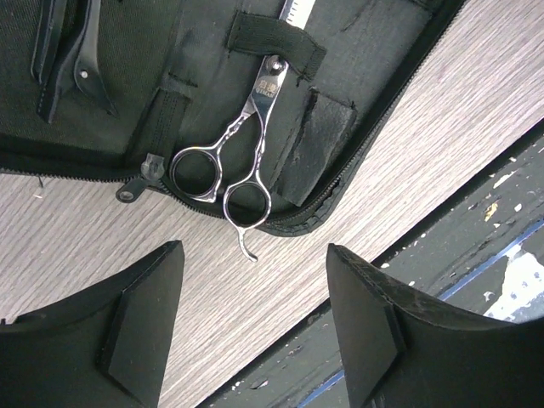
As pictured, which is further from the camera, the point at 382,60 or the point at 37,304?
the point at 37,304

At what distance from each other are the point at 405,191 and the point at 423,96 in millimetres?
56

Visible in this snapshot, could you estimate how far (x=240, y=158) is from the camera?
18.1 centimetres

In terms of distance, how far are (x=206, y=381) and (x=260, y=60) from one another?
0.220m

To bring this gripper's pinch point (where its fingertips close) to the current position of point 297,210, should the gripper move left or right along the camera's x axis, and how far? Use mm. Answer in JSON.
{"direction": "right", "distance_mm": 21}

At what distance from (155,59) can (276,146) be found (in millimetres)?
67

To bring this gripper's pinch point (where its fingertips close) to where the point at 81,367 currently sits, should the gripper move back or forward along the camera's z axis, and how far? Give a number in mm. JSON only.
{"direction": "back", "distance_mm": 86}

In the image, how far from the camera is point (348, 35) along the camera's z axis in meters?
0.168

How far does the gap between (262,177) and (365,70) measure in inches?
2.81

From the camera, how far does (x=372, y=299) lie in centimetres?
8.8

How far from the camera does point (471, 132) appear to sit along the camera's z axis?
0.212 metres

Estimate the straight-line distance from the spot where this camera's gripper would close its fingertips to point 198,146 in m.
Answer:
0.058

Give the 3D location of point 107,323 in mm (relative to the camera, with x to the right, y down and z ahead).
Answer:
(-34, 24, 73)

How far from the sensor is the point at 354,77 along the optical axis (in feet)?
0.584

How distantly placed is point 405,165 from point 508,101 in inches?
2.61

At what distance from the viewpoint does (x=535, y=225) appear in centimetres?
25.5

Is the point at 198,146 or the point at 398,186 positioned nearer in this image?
the point at 198,146

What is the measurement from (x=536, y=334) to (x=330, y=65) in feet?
0.501

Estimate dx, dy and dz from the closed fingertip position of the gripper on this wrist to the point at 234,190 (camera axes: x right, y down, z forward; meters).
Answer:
(-0.011, -0.025, 0.037)

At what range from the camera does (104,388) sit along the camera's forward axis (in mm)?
72

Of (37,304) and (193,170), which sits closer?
(193,170)

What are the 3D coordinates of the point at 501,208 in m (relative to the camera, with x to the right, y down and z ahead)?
(0.150, 0.003, 0.243)

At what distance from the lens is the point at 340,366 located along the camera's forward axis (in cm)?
28.5

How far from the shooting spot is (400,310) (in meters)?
0.077

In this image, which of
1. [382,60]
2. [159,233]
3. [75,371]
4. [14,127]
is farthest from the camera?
[159,233]

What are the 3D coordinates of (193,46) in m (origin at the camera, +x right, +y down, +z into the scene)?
(-0.034, -0.068, 0.156)

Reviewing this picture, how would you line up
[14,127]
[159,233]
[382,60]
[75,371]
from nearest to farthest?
[75,371] < [14,127] < [382,60] < [159,233]
